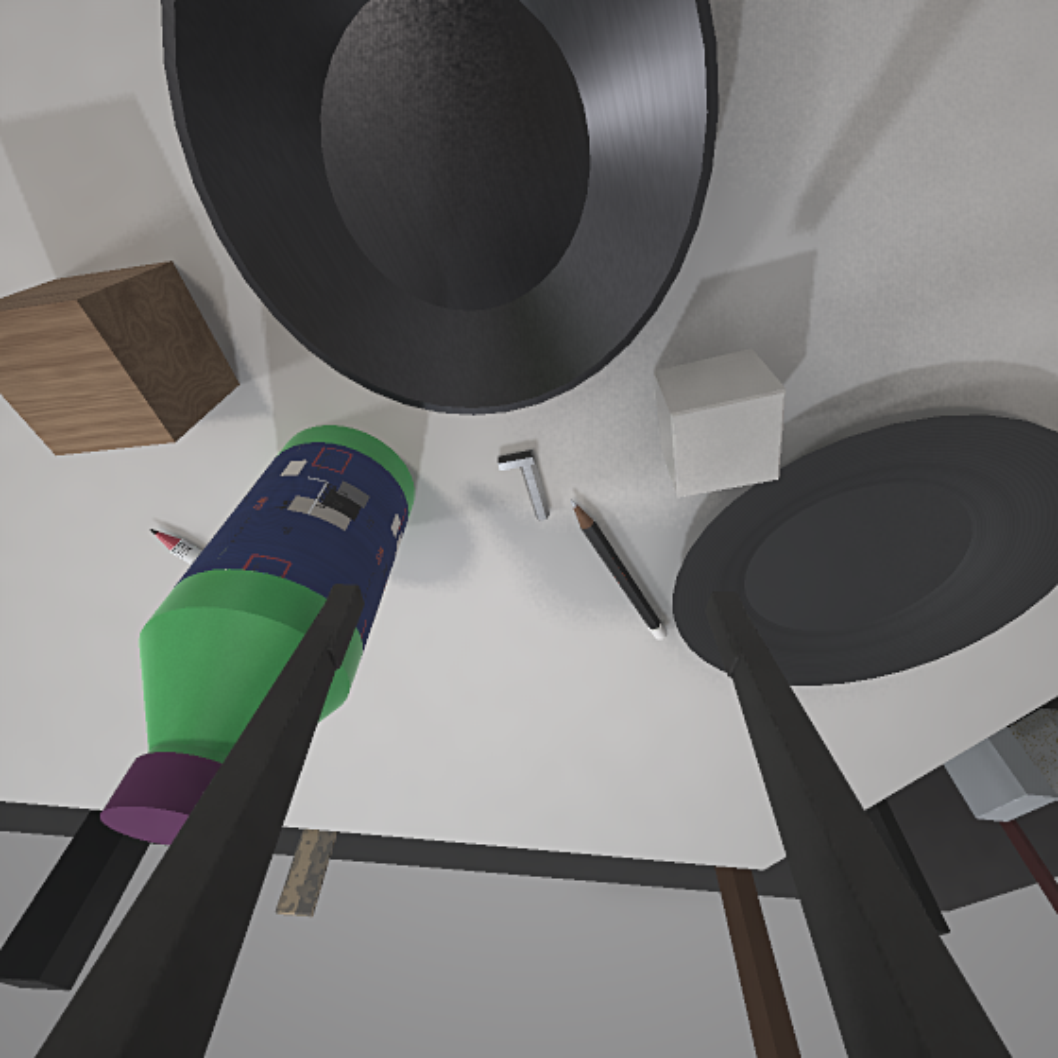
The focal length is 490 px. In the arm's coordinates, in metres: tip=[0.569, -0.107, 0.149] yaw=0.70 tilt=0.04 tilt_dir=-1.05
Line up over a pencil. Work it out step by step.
Pencil: at (618, 571)
Spot straight below the gripper: (538, 439)
Error right in the image ≈ 0.046 m
Error up in the image ≈ -0.076 m
Image right, in the arm's axes = (cos(yaw), sin(yaw)) = (cos(0.70), sin(0.70)) = (0.765, 0.644)
Image up, in the arm's axes = (-sin(yaw), cos(yaw)) = (-0.644, 0.765)
Move = error right × image right + error up × image up = 0.046 × (0.765, 0.644) + (-0.076) × (-0.644, 0.765) = (0.084, -0.029) m
Target = tip + move = (0.569, -0.107) + (0.084, -0.029) = (0.653, -0.136) m
Distance to move = √(0.084² + (-0.029)²) = 0.089 m
Lined up already (within 0.02 m)? 0.089 ≥ 0.02, so no
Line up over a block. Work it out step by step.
Block: at (720, 422)
Spot straight below the gripper: (538, 439)
Error right in the image ≈ 0.064 m
Error up in the image ≈ 0.031 m
Image right, in the arm's axes = (cos(yaw), sin(yaw)) = (cos(0.70), sin(0.70)) = (0.765, 0.644)
Image up, in the arm's axes = (-sin(yaw), cos(yaw)) = (-0.644, 0.765)
Move = error right × image right + error up × image up = 0.064 × (0.765, 0.644) + 0.031 × (-0.644, 0.765) = (0.029, 0.065) m
Target = tip + move = (0.569, -0.107) + (0.029, 0.065) = (0.598, -0.042) m
Distance to move = √(0.029² + 0.065²) = 0.071 m
Lined up already (within 0.02 m)? 0.071 ≥ 0.02, so no
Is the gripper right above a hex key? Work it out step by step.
Hex key: at (529, 478)
Spot straight below the gripper: (538, 439)
Error right in the image ≈ -0.004 m
Error up in the image ≈ -0.017 m
Image right, in the arm's axes = (cos(yaw), sin(yaw)) = (cos(0.70), sin(0.70)) = (0.765, 0.644)
Image up, in the arm's axes = (-sin(yaw), cos(yaw)) = (-0.644, 0.765)
Move = error right × image right + error up × image up = -0.004 × (0.765, 0.644) + (-0.017) × (-0.644, 0.765) = (0.008, -0.016) m
Target = tip + move = (0.569, -0.107) + (0.008, -0.016) = (0.577, -0.123) m
Distance to move = √(0.008² + (-0.016)²) = 0.018 m
Lined up (within 0.02 m)? 0.018 < 0.02, so yes
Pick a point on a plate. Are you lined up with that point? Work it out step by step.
Plate: at (450, 178)
Spot straight below the gripper: (538, 439)
Error right in the image ≈ -0.030 m
Error up in the image ≈ 0.097 m
Image right, in the arm's axes = (cos(yaw), sin(yaw)) = (cos(0.70), sin(0.70)) = (0.765, 0.644)
Image up, in the arm's axes = (-sin(yaw), cos(yaw)) = (-0.644, 0.765)
Move = error right × image right + error up × image up = -0.030 × (0.765, 0.644) + 0.097 × (-0.644, 0.765) = (-0.085, 0.055) m
Target = tip + move = (0.569, -0.107) + (-0.085, 0.055) = (0.484, -0.052) m
Distance to move = √((-0.085)² + 0.055²) = 0.101 m
Lined up (within 0.02 m)? 0.101 ≥ 0.02, so no
